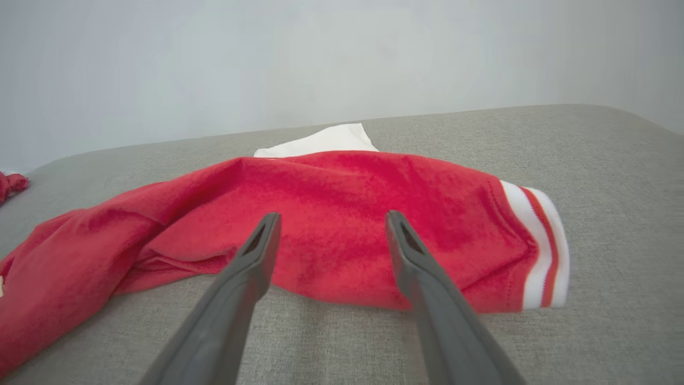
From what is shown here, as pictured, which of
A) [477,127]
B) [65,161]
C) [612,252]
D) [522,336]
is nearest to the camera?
[522,336]

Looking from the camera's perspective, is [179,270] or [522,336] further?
[179,270]

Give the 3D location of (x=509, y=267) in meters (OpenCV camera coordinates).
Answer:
(0.081, 0.027, 0.126)

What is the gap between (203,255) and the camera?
17.4 centimetres

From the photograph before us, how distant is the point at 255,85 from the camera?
56.2 cm

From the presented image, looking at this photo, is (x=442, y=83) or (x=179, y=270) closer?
(x=179, y=270)

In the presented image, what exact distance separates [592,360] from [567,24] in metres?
0.599

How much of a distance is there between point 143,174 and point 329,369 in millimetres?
338

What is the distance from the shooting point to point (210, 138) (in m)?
0.411

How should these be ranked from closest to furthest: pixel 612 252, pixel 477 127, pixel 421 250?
pixel 421 250 < pixel 612 252 < pixel 477 127

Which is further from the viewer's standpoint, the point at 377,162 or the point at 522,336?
the point at 377,162

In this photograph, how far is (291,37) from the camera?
503 mm

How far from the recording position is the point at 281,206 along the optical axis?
17.6 centimetres

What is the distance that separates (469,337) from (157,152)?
472 mm

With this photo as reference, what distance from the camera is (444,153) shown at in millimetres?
273

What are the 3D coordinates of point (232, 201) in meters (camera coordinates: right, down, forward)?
(-0.078, -0.008, 0.184)

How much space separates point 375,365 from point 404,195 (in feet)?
0.322

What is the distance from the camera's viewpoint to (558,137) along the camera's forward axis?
0.912ft

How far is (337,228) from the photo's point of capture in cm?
16.1

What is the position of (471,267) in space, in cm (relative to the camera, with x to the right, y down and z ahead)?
(6.4, 2.7, 12.9)

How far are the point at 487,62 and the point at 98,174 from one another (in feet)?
2.242

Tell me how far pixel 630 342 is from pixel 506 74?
1.778 feet

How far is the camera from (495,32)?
0.469 metres
